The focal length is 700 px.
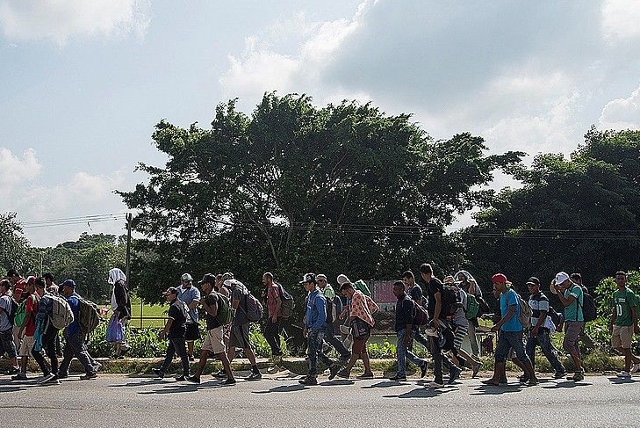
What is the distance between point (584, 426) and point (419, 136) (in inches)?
1317

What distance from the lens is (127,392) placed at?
36.4 ft

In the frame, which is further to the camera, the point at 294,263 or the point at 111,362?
the point at 294,263

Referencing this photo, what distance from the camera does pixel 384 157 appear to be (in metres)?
37.0

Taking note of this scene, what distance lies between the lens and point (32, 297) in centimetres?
1277

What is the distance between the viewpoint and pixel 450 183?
4187 cm

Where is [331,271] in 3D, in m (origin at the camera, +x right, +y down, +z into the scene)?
(0.53, 2.90, 36.31)

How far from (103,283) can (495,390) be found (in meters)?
69.2

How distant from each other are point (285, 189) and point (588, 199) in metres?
21.4

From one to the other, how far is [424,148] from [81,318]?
30.8 meters

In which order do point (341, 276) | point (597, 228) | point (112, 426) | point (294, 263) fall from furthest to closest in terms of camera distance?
1. point (597, 228)
2. point (294, 263)
3. point (341, 276)
4. point (112, 426)

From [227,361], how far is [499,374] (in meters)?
4.57

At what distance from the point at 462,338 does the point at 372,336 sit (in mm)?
13375

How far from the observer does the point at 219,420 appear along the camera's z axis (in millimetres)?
8665

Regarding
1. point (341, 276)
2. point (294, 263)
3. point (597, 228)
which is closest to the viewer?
point (341, 276)

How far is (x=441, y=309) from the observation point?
12223mm

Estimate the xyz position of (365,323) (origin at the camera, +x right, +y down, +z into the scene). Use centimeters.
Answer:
(82, 202, 1329)

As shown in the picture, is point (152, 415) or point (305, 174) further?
point (305, 174)

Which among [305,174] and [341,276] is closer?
[341,276]

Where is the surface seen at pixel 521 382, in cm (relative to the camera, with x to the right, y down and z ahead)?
(337, 283, 1249)

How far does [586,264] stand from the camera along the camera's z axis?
44.7m

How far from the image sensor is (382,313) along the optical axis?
3144 cm

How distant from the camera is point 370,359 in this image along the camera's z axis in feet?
53.1
